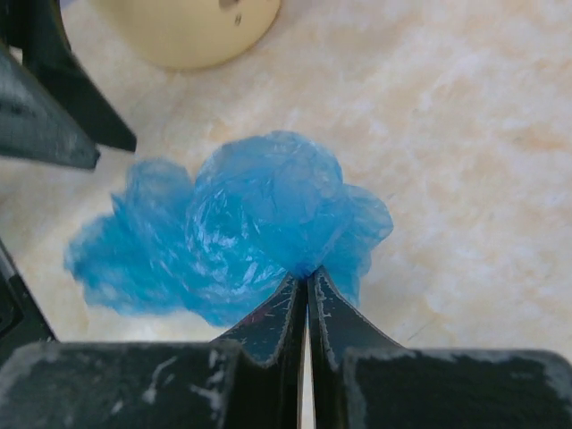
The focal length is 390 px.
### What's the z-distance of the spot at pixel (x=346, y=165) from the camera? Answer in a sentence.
The spot at pixel (x=346, y=165) has a depth from the camera of 37.3 cm.

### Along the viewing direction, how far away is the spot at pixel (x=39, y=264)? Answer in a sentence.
From the lens, the spot at pixel (x=39, y=264) is about 40.0 cm away.

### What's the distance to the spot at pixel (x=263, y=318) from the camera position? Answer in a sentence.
Measured from the camera, the spot at pixel (x=263, y=318) is 9.1 cm away.

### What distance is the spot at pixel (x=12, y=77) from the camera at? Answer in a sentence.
The depth at the spot at pixel (x=12, y=77) is 19.1 cm.

